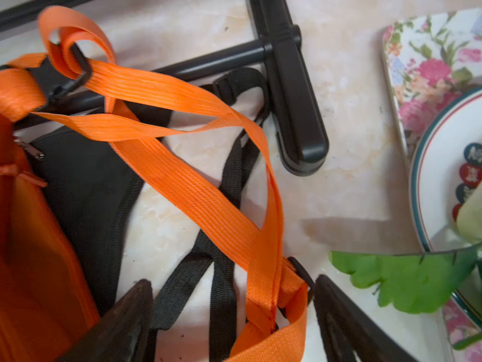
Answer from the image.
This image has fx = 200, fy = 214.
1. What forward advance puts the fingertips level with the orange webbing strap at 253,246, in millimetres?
68 mm more.
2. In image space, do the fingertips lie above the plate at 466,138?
No.
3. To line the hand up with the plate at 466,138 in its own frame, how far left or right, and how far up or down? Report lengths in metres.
Go 0.195 m right and 0.037 m up.
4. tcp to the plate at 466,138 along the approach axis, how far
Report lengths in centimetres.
Estimated 10.3 cm.
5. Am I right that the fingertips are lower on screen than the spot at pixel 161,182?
Yes.
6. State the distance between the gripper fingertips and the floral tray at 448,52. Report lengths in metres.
About 0.289 m.
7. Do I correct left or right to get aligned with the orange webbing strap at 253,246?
Right for the orange webbing strap at 253,246.
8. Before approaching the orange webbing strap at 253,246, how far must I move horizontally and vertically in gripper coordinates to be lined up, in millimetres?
Go 17 mm right and 43 mm down.
